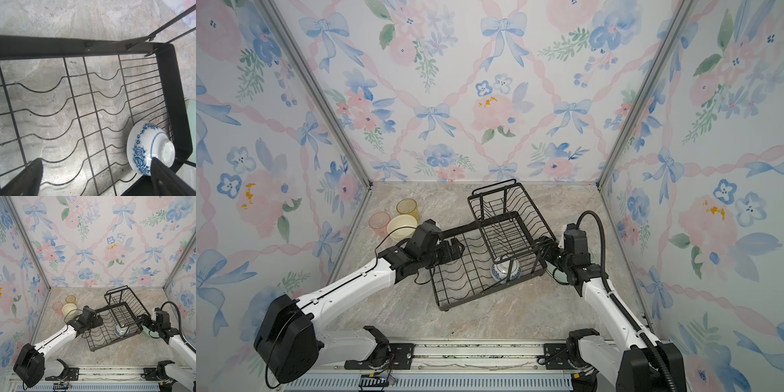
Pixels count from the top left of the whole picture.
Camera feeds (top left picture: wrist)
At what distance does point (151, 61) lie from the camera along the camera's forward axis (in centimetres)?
35.0

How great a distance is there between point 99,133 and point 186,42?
0.557 metres

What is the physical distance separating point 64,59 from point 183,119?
0.354 m

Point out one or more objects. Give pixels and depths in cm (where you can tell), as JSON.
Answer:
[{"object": "rack", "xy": [44, 45]}, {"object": "blue-and-white bowl", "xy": [145, 145], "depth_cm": 22.2}]

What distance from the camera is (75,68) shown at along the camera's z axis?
0.221 meters

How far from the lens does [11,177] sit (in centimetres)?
15.8

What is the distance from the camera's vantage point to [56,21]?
213 mm

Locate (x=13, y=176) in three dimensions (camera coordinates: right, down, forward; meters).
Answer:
(-0.127, 0.109, 0.159)

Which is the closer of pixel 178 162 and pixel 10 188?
pixel 10 188

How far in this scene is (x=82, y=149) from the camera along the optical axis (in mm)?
214

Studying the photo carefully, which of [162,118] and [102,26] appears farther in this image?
[162,118]

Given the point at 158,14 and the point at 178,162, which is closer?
the point at 178,162

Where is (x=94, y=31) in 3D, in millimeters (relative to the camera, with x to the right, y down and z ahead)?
(-8, -142, 254)

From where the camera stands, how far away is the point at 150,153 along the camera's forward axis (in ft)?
0.708

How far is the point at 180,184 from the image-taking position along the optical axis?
64mm

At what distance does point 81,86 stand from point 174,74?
0.863ft

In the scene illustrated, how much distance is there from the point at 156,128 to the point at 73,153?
18.4cm

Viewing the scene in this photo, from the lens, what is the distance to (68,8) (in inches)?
9.01
